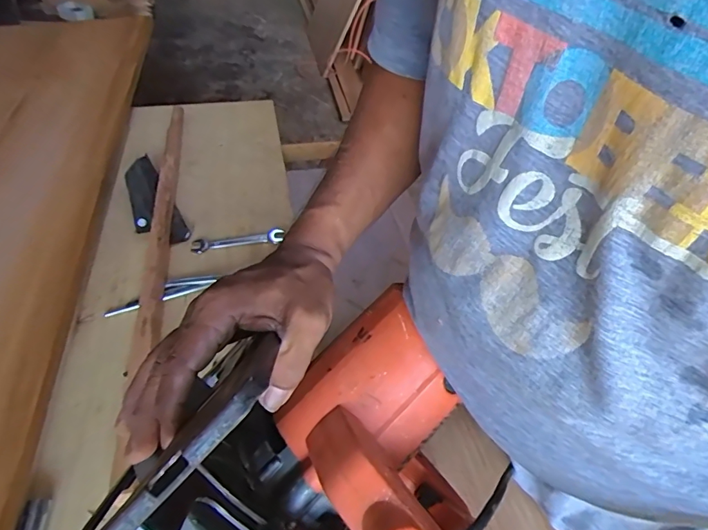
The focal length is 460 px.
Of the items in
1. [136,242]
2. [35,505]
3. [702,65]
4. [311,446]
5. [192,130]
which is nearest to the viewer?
[702,65]

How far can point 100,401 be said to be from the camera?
0.492 m

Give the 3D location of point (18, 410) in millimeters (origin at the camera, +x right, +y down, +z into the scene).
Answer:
(-321, 139, 441)

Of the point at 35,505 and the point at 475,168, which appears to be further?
the point at 35,505

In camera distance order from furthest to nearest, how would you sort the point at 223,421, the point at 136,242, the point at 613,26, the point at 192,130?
1. the point at 192,130
2. the point at 136,242
3. the point at 223,421
4. the point at 613,26

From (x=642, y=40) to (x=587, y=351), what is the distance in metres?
0.120

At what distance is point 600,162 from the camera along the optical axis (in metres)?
0.169

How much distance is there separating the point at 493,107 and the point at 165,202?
1.996ft

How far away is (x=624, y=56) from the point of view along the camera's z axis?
15.2 centimetres

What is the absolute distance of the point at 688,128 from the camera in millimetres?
137

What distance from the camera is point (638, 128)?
0.491 feet

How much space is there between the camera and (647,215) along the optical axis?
0.155 metres

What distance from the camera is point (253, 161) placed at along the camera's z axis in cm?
84.6

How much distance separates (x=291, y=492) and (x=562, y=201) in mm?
233

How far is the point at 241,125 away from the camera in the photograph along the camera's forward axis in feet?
3.127

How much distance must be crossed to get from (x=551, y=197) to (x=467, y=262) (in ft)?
0.185

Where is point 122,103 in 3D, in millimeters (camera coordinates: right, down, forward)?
(-450, -314, 894)

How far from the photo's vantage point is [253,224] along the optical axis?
0.713 metres

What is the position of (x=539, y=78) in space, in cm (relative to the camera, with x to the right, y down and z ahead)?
(7.2, -7.3, 17.9)

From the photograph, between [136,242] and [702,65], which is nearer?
[702,65]

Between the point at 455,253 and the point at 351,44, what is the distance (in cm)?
278.0

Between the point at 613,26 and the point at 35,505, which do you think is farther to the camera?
the point at 35,505

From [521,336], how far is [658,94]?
11.7 centimetres
